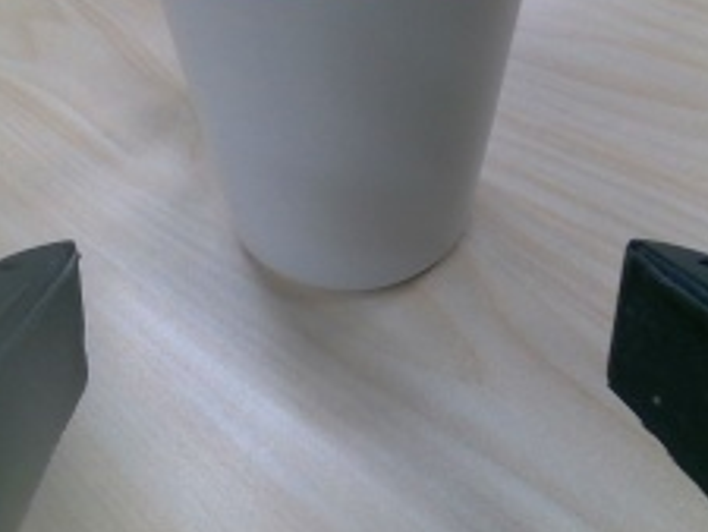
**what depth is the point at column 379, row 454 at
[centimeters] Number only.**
16.1

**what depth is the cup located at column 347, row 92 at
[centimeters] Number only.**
12.1

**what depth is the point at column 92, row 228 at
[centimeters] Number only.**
20.0

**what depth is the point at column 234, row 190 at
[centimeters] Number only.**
16.3

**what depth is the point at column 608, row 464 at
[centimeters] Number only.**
15.9

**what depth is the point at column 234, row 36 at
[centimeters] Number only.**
11.4

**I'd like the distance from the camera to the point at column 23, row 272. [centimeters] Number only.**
8.2

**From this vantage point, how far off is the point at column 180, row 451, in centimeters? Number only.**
16.2

